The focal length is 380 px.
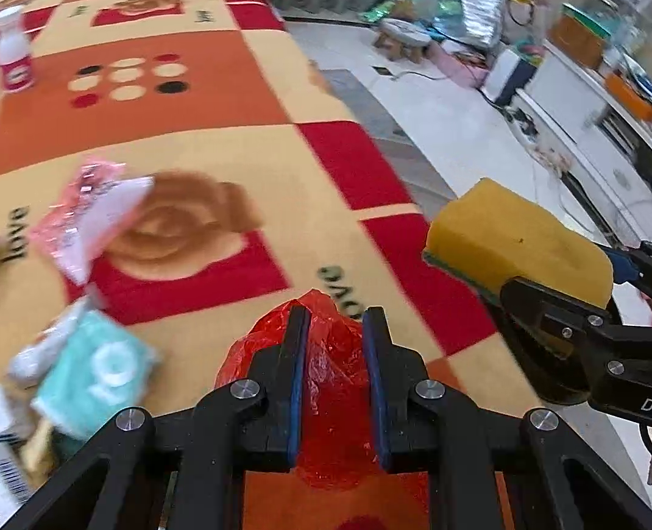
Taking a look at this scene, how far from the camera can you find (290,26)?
1.65 m

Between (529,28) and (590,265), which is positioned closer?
(590,265)

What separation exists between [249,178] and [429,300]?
0.18 metres

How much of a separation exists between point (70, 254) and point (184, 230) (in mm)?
89

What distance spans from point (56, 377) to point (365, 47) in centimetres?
194.9

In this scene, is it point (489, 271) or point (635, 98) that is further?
point (635, 98)

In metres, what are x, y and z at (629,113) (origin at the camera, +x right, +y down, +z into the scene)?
(1.207, -0.568, 1.038)

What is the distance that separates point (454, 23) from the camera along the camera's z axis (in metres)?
1.64

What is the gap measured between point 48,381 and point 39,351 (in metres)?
0.02

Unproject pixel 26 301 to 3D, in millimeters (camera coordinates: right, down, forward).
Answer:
(-210, 31, 202)

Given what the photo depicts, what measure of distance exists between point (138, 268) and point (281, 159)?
6.38 inches

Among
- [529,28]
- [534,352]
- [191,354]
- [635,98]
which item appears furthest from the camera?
[529,28]

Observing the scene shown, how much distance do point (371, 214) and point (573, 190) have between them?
4.983 ft

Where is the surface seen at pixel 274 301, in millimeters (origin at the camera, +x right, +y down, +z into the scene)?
(-35, 25, 253)

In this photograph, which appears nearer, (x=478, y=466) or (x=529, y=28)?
(x=478, y=466)

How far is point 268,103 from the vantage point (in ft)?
1.24

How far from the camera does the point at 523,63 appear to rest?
145.0 cm

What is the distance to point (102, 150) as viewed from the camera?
0.29m

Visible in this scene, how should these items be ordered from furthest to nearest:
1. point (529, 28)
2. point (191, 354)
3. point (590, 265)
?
point (529, 28) → point (191, 354) → point (590, 265)

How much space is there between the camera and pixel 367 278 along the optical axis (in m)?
0.28

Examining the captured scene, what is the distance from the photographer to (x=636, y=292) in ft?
3.72

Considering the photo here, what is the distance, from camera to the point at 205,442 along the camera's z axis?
6.4cm

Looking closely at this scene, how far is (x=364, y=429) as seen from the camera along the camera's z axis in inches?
4.13
